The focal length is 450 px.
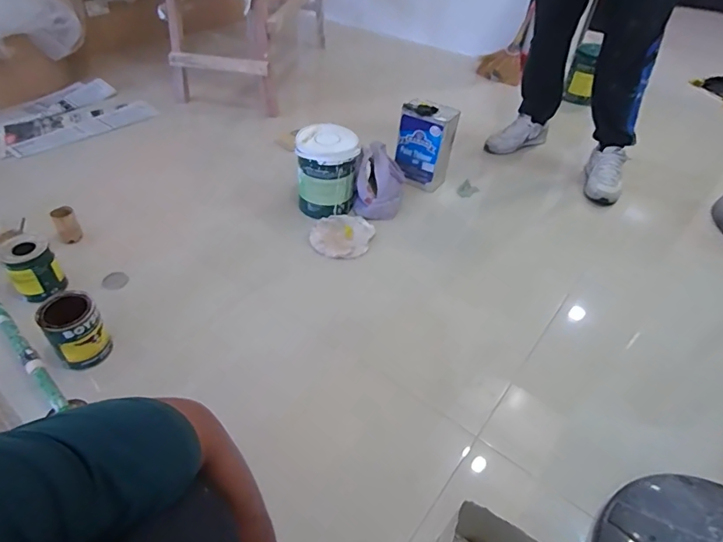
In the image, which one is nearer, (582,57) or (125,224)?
(125,224)

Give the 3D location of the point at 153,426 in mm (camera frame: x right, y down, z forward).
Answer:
(-159, 119, 331)

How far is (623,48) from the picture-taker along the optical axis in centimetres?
134.3

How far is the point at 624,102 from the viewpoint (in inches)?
55.90

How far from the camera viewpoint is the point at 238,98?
1.947 m

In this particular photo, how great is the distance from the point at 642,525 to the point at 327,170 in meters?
0.968

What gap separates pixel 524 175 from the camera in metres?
1.755

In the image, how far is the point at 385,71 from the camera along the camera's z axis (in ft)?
7.771

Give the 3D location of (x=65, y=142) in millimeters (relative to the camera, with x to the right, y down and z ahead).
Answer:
(-1068, -463, 1538)

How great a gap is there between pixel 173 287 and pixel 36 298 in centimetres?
30.5

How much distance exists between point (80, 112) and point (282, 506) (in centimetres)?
167.8

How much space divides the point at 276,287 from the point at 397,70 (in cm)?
167.8

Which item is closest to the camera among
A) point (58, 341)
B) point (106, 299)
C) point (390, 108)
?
point (58, 341)

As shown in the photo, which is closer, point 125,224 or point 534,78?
point 125,224

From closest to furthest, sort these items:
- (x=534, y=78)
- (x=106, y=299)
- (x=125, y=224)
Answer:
(x=106, y=299), (x=125, y=224), (x=534, y=78)

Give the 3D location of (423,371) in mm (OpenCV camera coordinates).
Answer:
(121, 199, 901)

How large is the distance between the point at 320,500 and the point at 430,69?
83.19 inches

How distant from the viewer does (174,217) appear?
4.330 feet

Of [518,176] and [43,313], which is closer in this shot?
[43,313]

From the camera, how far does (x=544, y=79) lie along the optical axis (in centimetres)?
156.3

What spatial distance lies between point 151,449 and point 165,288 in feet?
2.793

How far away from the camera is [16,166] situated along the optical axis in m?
1.424

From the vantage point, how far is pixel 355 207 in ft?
4.363
